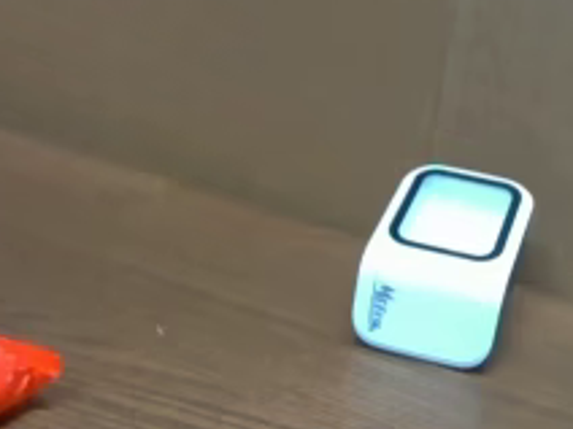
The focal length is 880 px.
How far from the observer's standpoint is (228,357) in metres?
0.52

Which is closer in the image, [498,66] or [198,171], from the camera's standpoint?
[498,66]

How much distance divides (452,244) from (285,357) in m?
0.12

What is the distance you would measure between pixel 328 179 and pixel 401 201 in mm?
172

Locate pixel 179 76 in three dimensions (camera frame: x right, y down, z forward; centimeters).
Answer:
(-8.7, -11.6, 79.7)

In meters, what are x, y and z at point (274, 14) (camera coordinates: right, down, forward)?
(-0.005, -0.156, 0.725)

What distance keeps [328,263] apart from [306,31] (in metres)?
0.19

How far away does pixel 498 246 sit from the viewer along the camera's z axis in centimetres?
52.3

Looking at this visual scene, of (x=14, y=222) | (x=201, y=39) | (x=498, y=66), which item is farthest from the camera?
(x=201, y=39)

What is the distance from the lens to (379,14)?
0.67 m

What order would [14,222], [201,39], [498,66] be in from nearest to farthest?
[498,66] → [14,222] → [201,39]

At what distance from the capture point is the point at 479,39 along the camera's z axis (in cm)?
62.8

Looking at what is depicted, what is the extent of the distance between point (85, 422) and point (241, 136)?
1.222ft

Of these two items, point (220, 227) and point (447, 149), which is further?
point (220, 227)

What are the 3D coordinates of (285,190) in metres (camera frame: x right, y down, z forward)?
(0.002, -0.019, 0.759)

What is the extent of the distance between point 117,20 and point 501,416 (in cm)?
52.2

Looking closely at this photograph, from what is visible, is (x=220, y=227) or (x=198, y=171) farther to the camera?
(x=198, y=171)

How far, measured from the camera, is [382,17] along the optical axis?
0.67 m

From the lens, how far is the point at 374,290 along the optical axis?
52.3cm

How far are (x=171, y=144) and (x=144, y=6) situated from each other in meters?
0.12

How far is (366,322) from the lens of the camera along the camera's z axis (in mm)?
531

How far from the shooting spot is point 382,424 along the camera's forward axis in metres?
0.46

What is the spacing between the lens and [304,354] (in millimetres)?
524
